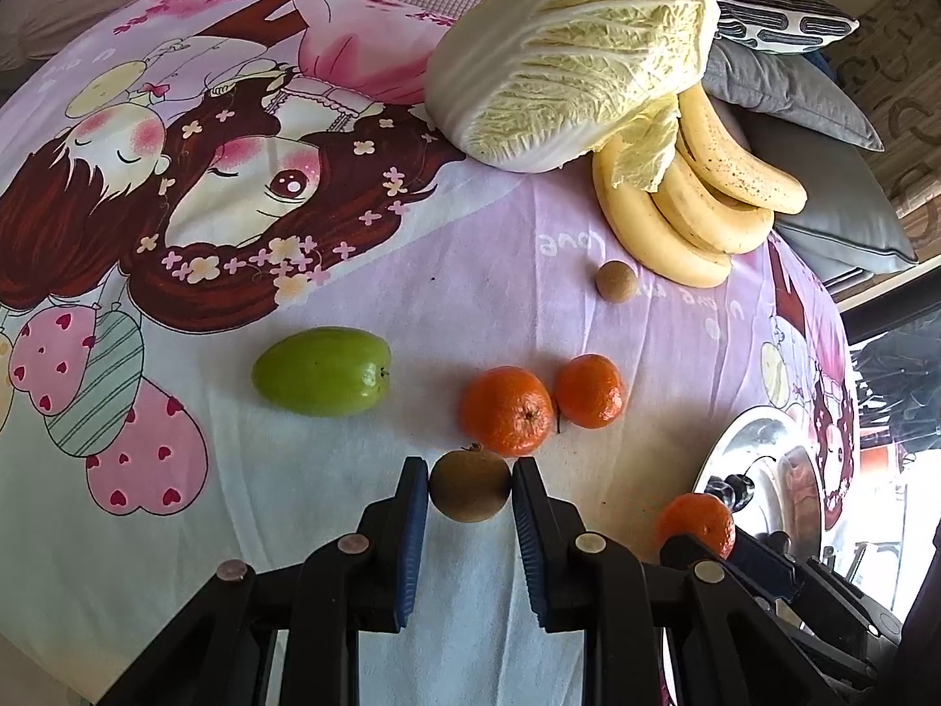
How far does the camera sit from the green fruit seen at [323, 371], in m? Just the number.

0.140

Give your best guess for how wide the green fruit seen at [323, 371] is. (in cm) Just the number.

3.4

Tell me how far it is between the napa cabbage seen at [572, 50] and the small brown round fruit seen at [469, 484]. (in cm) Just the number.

17.5

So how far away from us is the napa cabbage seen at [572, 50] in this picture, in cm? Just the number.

12.4

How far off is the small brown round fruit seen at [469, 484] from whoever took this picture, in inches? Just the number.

4.6

